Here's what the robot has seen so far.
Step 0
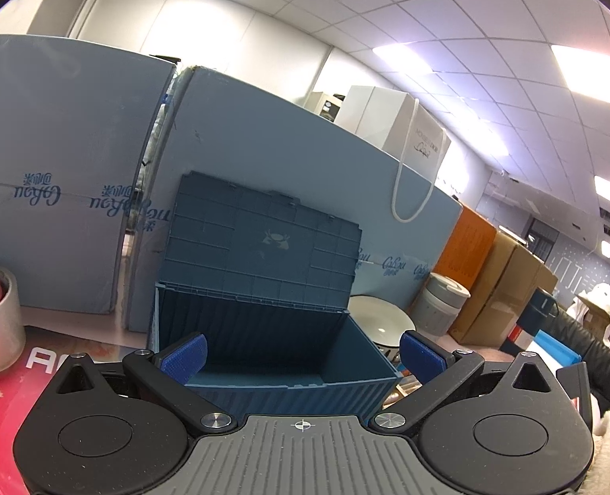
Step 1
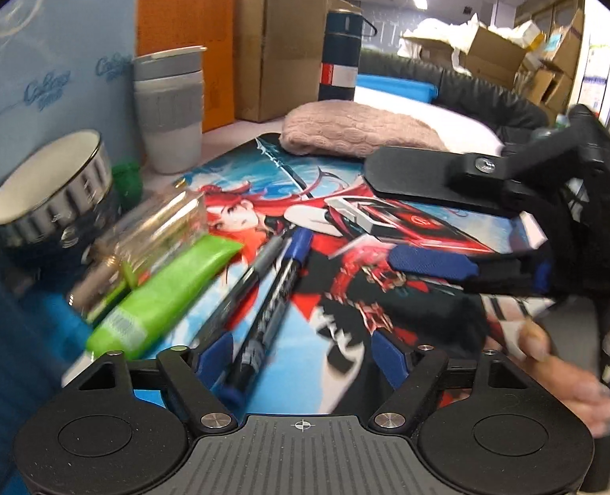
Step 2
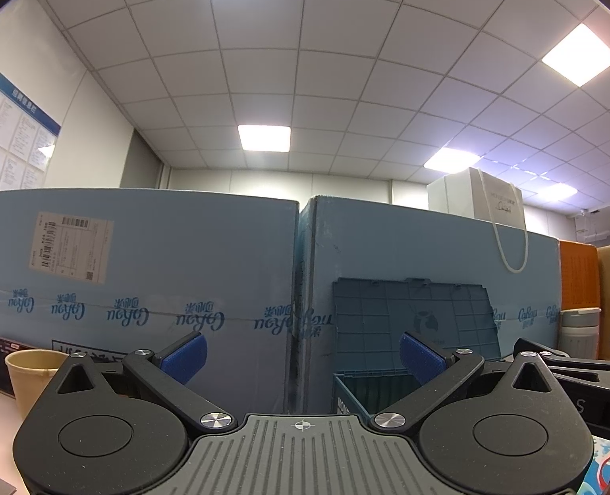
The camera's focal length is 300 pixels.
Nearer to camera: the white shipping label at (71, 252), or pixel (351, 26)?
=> Looks like the white shipping label at (71, 252).
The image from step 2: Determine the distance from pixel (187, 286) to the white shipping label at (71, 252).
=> 16 cm
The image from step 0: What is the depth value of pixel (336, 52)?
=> I'd say 345 cm.
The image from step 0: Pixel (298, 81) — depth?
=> 345 cm.
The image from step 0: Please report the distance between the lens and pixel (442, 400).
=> It's roughly 7 cm from the lens.
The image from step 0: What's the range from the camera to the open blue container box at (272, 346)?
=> It's about 30 cm away.
